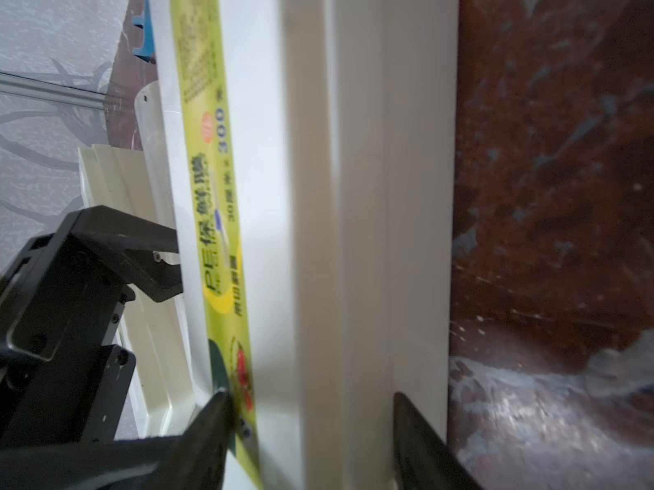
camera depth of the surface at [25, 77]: 22.4 inches
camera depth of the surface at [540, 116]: 4.0 inches
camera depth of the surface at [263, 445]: 3.0 inches
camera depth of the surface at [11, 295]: 4.2 inches
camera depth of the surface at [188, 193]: 3.6 inches
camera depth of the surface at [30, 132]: 23.2 inches
